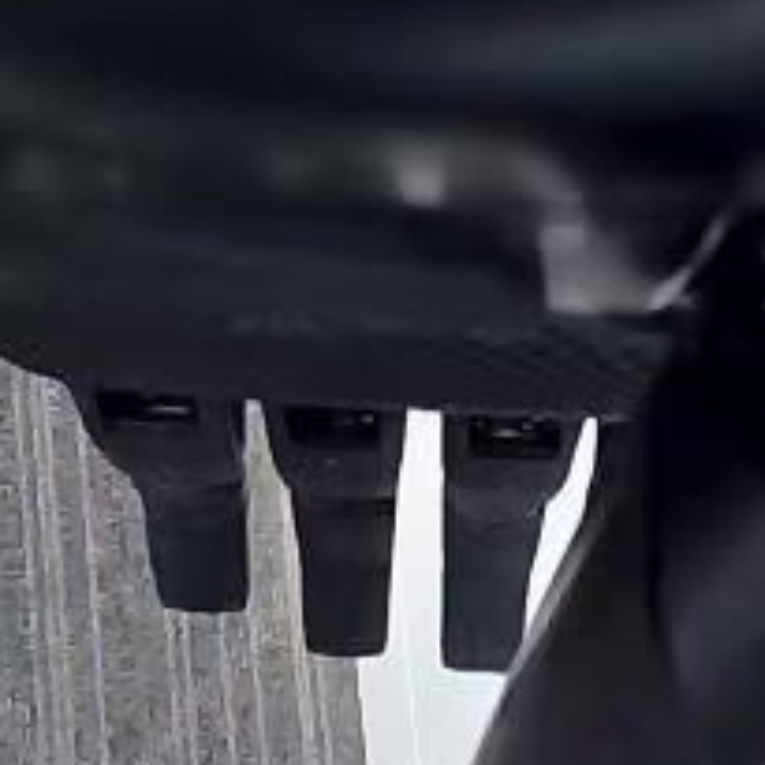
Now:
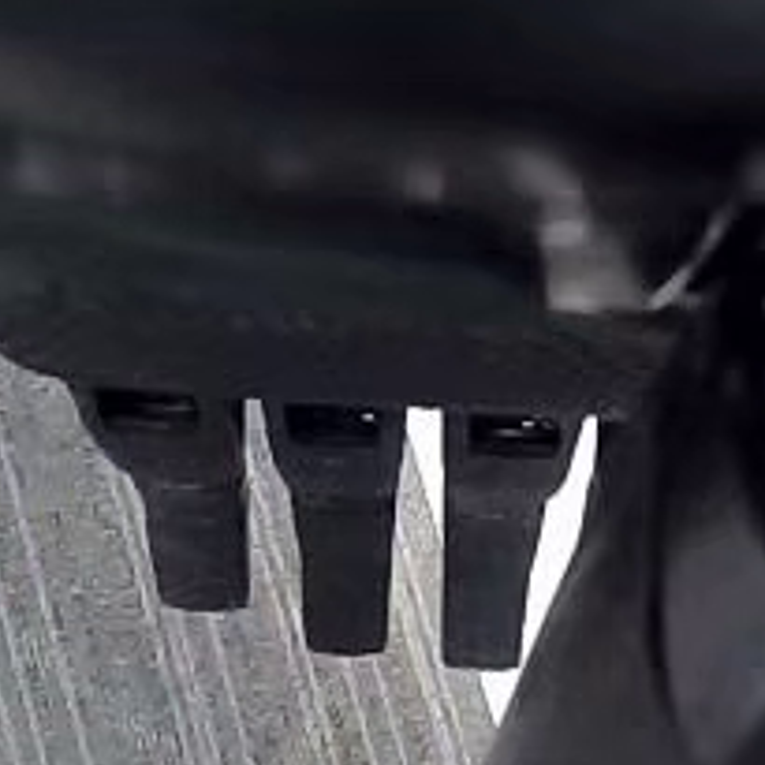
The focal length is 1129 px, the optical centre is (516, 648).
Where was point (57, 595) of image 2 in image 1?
out of view
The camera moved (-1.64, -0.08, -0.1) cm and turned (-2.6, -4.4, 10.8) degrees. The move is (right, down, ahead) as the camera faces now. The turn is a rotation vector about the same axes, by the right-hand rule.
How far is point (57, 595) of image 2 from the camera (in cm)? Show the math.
In image 1: out of view, so can't triangulate
Estimated depth ≈ 59.5 cm
